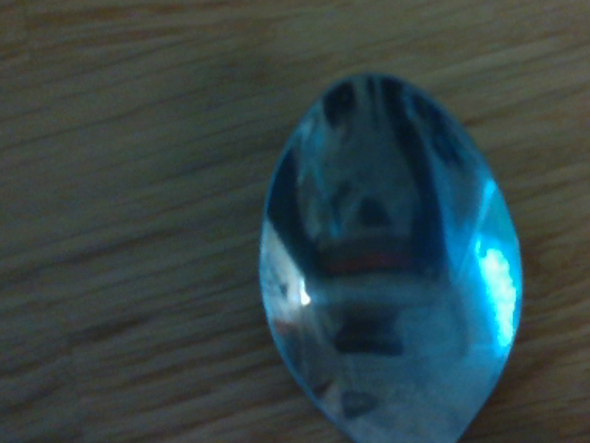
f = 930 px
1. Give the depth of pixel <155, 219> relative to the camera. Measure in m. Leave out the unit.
0.173
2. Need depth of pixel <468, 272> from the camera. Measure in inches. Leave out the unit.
5.6
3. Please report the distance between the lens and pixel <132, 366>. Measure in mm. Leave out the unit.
168
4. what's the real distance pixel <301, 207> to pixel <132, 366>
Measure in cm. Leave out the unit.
4.6
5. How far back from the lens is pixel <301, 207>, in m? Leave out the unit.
0.145
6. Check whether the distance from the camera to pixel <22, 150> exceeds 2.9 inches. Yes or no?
yes
